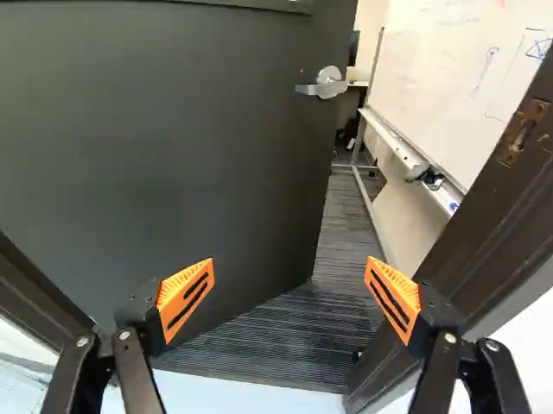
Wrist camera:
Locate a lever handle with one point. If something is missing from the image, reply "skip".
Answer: (329, 84)
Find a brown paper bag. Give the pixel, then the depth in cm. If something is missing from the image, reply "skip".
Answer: skip
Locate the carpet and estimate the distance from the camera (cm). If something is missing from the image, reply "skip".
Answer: (259, 345), 94.4 centimetres
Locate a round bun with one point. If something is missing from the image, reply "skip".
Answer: skip
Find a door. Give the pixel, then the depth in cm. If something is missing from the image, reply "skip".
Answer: (190, 155), 51.1 centimetres
